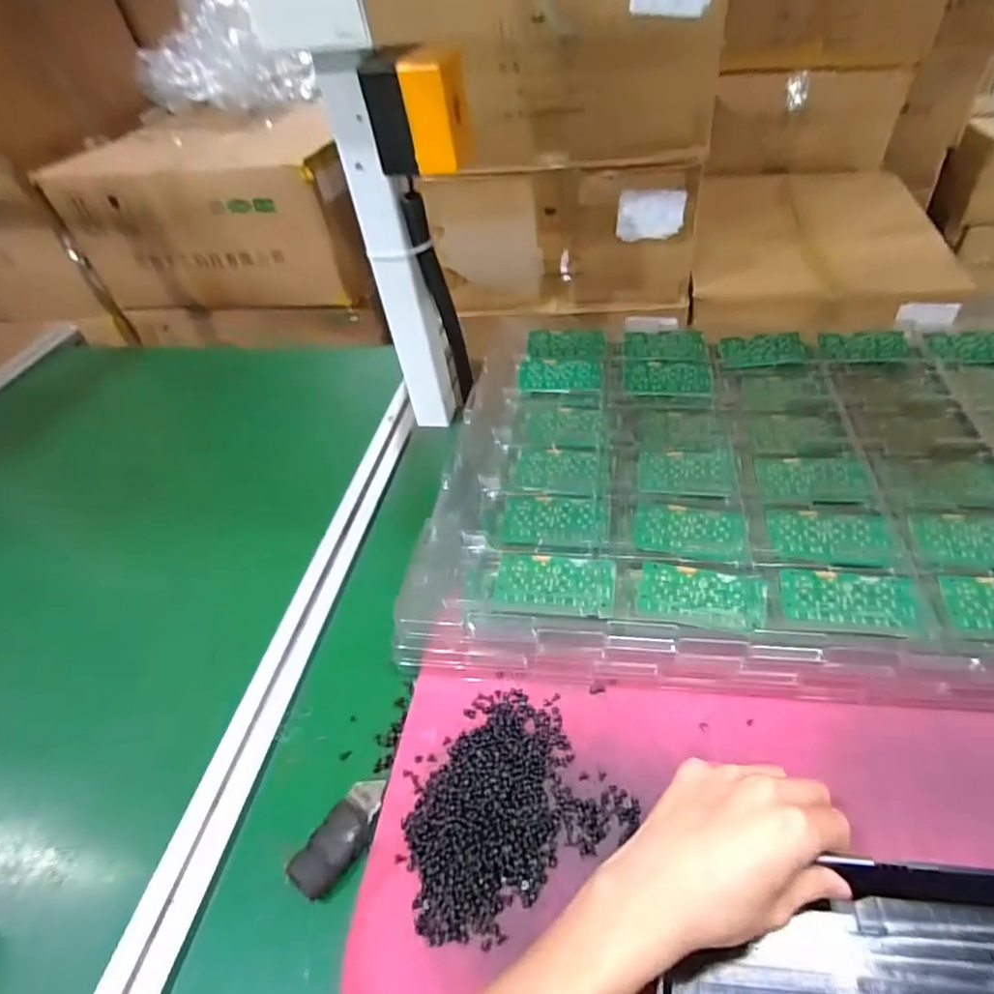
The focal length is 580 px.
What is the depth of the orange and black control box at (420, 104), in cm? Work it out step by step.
Opposite edges: (413, 48), (413, 176)
True size ≈ 10.3 cm
Apparent size = 176 - 48 = 128 px
Distance from the camera = focal length · true size / apparent size = 580 · 10.3 / 128 = 46.7 cm
